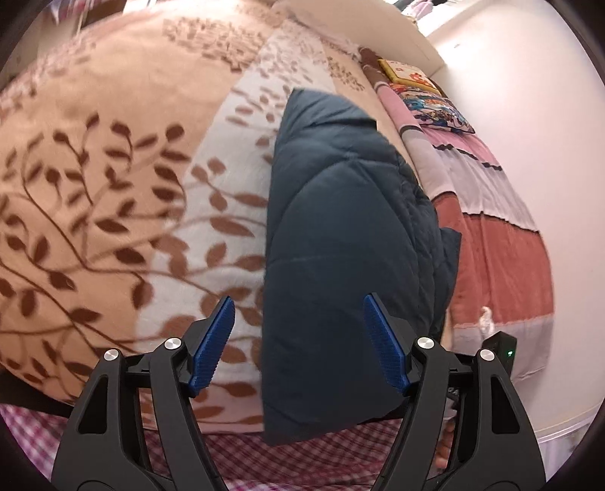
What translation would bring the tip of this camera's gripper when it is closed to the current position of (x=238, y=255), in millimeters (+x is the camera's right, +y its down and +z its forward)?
(-57, -22, 79)

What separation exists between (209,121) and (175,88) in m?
0.09

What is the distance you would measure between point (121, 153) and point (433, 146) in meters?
1.00

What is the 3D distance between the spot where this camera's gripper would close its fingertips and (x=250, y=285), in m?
0.09

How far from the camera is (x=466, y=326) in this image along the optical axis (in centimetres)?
39.0

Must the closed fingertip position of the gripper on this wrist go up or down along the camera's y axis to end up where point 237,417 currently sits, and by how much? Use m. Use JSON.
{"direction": "down", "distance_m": 0.125}

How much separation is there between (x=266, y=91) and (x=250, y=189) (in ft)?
0.79

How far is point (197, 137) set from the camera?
229mm

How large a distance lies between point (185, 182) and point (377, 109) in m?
0.81

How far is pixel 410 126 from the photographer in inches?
28.49

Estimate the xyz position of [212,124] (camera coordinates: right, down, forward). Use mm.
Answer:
(-110, -149, 250)

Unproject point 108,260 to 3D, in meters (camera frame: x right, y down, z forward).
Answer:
(-0.149, 0.014, 0.133)

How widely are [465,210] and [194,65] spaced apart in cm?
83.4

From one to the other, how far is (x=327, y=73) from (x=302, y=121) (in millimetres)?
605

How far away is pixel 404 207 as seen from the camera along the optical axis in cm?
18.8

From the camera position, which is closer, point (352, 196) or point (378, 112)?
point (352, 196)

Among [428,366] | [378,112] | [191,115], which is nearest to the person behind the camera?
[428,366]

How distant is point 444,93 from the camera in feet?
4.16

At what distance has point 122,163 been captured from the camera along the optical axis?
16.6cm

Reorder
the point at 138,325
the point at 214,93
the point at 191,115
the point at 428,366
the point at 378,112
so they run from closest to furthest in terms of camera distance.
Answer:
the point at 428,366 → the point at 138,325 → the point at 191,115 → the point at 214,93 → the point at 378,112

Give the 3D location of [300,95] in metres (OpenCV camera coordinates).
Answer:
(0.001, -0.178, 0.241)

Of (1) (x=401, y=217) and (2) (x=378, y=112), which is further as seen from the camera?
(2) (x=378, y=112)

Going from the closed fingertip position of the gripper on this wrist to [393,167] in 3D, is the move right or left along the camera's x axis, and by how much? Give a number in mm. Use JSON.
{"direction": "right", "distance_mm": 90}

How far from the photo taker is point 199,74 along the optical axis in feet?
0.89

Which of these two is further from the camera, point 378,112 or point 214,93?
point 378,112

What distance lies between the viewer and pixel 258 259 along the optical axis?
8.70 inches

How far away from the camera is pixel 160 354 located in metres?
0.06
